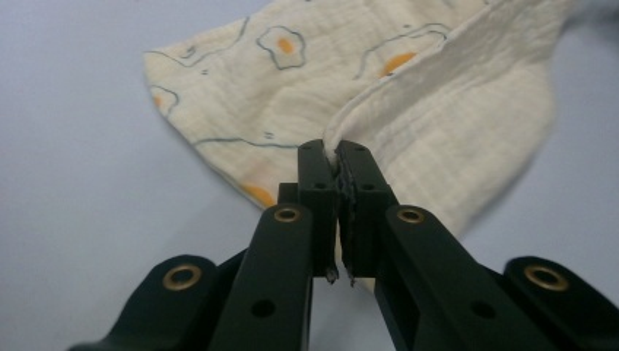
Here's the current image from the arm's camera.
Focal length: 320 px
Is point x=590, y=92 at a shallower depth than point x=126, y=154? Return a boolean.

false

How far apart, point to point, are point x=521, y=266 and point x=521, y=204? In m, please.

0.115

Distance of point x=521, y=204 from camera < 0.3 meters? Return a boolean.

true

Can you tell me which is farther away, point x=521, y=266 or point x=235, y=198?

point x=235, y=198

camera to point x=267, y=51 distance pls
In m, please.

0.185

How far off is point x=362, y=202 from whoever took this picture? In m, please.

0.083

